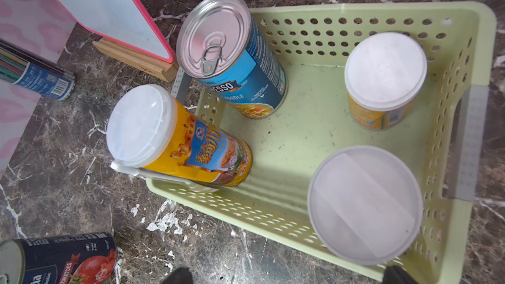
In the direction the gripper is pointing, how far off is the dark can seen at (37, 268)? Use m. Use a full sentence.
The axial distance from the jaws to the dark can seen at (37, 268) is 0.11 m.
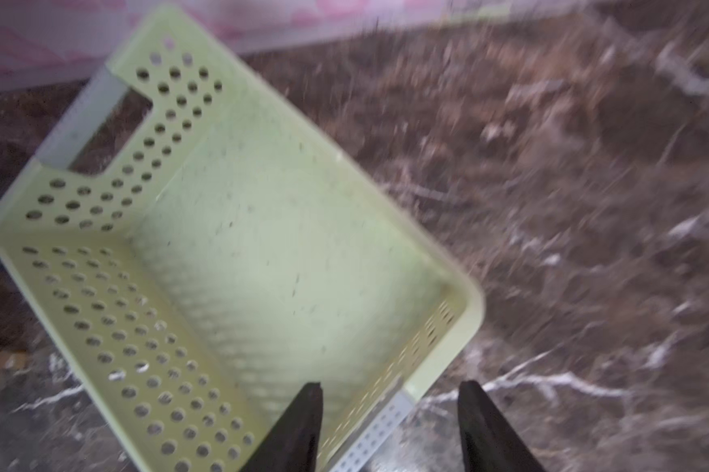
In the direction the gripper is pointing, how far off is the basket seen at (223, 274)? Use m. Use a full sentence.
The axial distance from the jaws to the basket seen at (223, 274) is 0.15 m.
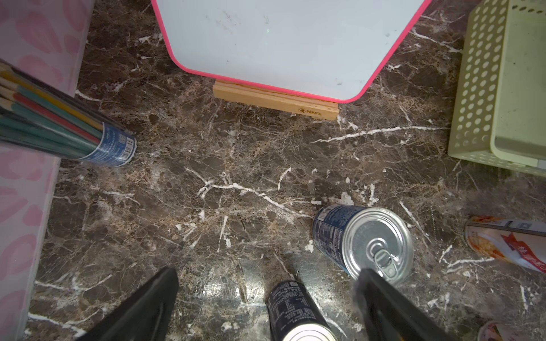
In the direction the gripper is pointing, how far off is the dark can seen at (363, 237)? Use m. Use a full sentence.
The axial distance from the jaws to the dark can seen at (363, 237) is 0.10 m.
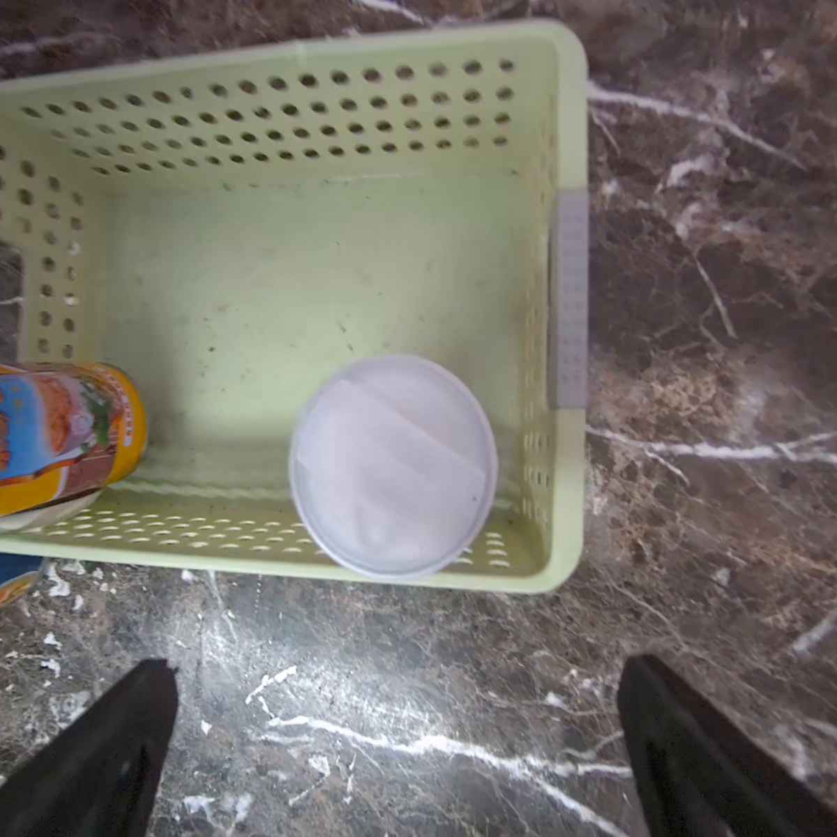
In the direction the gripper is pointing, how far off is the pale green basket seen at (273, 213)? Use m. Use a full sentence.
The axial distance from the jaws to the pale green basket seen at (273, 213) is 0.25 m.
